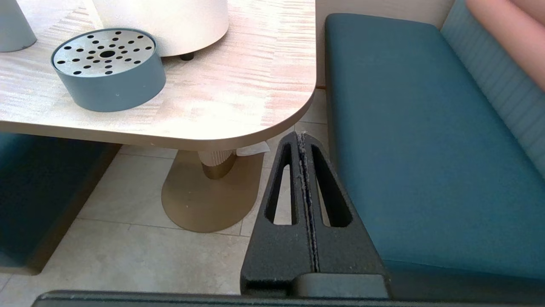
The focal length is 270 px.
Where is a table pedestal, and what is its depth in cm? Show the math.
Pixel: (210, 186)
Opposite edges: (162, 186), (256, 195)
Apparent span = sqrt((256 - 162)**2 + (195 - 186)**2) = 94 px
Real span ~ 38.5 cm
Distance = focal length * real span / apparent span = 270 * 38.5 / 94 = 110.6 cm
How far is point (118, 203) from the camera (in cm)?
106.0
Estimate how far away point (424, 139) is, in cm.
71.7
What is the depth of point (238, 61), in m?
0.426
